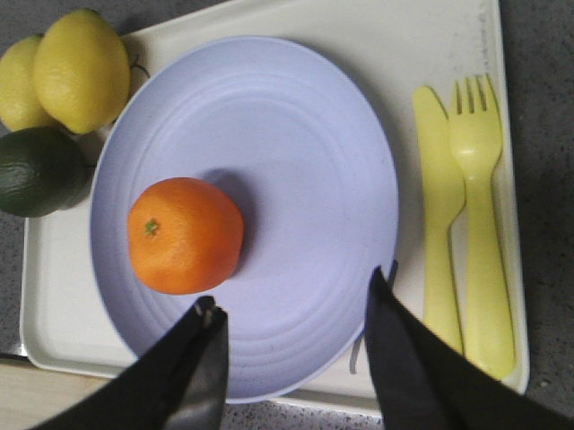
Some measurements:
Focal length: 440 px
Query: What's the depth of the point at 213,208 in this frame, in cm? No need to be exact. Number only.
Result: 25
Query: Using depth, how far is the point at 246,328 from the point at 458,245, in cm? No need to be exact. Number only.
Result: 14
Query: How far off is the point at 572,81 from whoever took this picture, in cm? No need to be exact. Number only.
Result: 22
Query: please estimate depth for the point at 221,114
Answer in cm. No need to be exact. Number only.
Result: 31
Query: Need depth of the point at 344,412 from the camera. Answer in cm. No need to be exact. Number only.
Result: 25
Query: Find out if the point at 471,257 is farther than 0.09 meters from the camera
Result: Yep.
